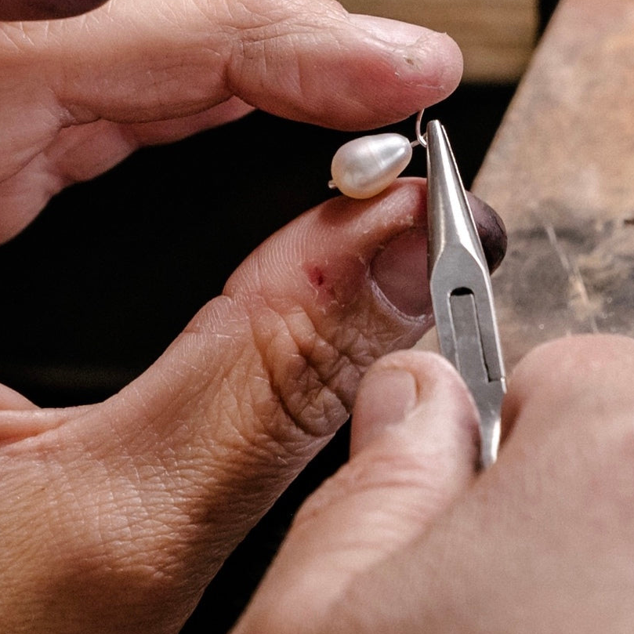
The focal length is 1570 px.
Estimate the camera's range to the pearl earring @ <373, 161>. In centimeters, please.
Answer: 21.9
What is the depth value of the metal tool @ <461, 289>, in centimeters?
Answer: 20.5
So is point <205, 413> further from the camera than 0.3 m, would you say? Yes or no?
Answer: No.
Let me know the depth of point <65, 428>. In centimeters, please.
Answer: 22.1
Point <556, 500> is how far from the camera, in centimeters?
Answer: 16.2
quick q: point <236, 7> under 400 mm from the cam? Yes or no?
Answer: Yes.
